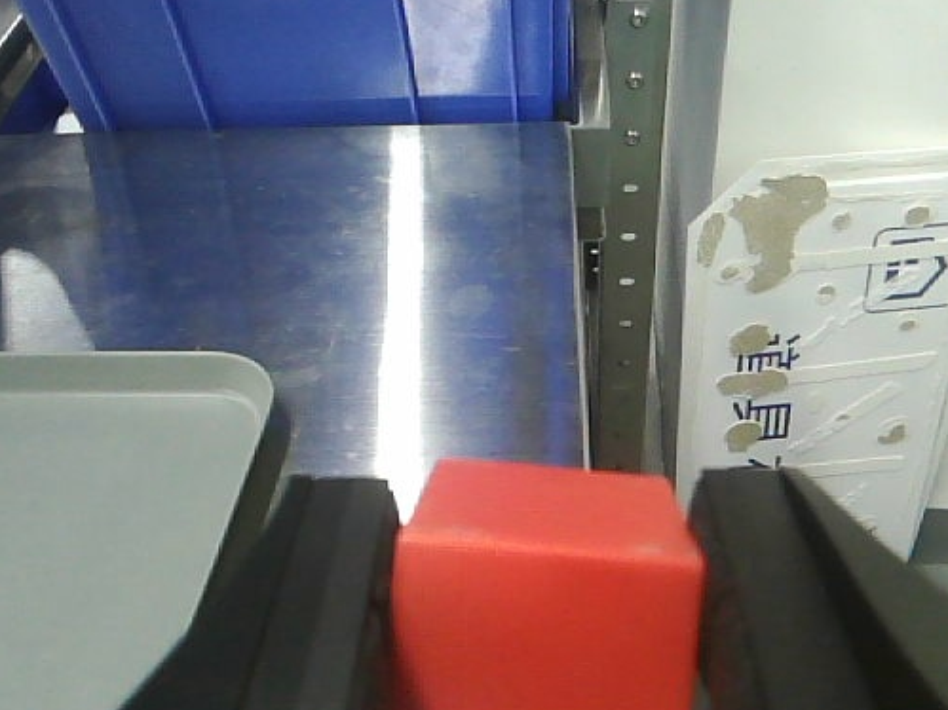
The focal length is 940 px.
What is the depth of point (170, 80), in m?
0.602
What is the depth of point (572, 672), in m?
0.097
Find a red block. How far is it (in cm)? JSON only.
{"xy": [544, 589], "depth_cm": 9.6}
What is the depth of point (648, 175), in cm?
79.9
